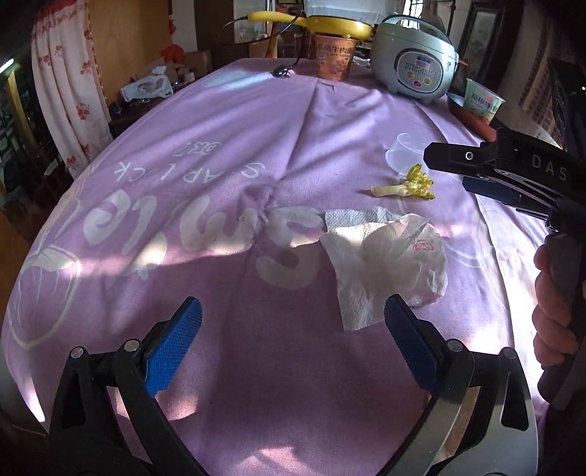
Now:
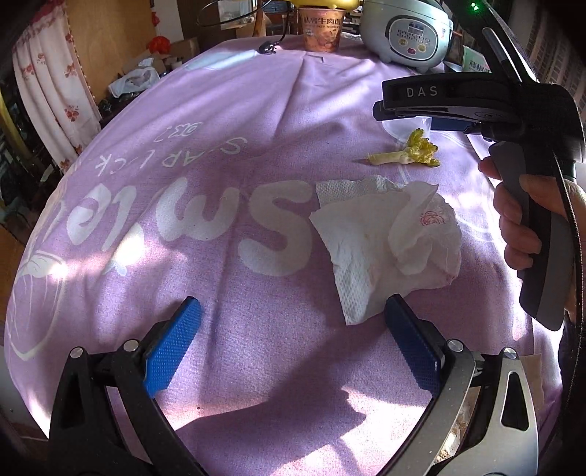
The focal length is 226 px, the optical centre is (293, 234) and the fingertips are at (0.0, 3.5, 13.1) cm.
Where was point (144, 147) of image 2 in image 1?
[164, 159]
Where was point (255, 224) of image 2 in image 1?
[271, 243]
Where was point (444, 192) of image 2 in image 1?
[437, 223]
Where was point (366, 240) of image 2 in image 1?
[365, 261]
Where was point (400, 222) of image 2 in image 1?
[396, 248]
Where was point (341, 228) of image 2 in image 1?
[345, 250]
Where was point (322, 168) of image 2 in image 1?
[330, 197]
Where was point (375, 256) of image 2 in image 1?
[372, 275]
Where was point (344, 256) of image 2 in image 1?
[346, 274]
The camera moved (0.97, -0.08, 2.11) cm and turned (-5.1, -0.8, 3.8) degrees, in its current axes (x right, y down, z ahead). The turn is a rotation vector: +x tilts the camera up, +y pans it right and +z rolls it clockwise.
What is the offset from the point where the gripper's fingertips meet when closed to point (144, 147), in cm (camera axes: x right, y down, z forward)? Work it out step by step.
Same point in image 1: (164, 159)
Lens distortion: too large to triangulate
Depth ≈ 19.1 cm
Right of the camera ≈ -16.0 cm
Down from the camera ≈ -9.4 cm
From the fingertips = (right, down, depth) − fingertips = (-16.0, -9.4, 19.1) − (0.0, 3.5, 13.1) = (-16.0, -12.9, 6.0) cm
Would closing now pinch that exact spot? no
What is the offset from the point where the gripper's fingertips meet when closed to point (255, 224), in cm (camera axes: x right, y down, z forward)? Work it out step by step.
Same point in image 1: (271, 243)
Lens distortion: small
Corrected for the turn = (271, 243) rotated by (5.1, 0.8, -3.8) degrees = (274, 224)
Parallax in x = 274 − 255 = 19 px
Pixels from centre = 274 − 293 = -19 px
Depth = (focal length × move right − pixels from centre × move ahead) ÷ parallax = (226 × 0.97 − (-19) × 2.11) ÷ 19 = (219.22 − (-40.09)) ÷ 19 = 259.31 ÷ 19 = 13.6 cm
Right of the camera = (x − centre x) × depth ÷ focal length = (255 − 293) × 13.6 ÷ 226 = -2.3 cm
Down from the camera = (y − centre y) × depth ÷ focal length = (224 − 234) × 13.6 ÷ 226 = -0.6 cm
From the fingertips = (right, down, depth) − fingertips = (-2.3, -0.6, 13.6) − (0.0, 3.5, 13.1) = (-2.3, -4.1, 0.5) cm
Would closing now pinch that exact spot? no
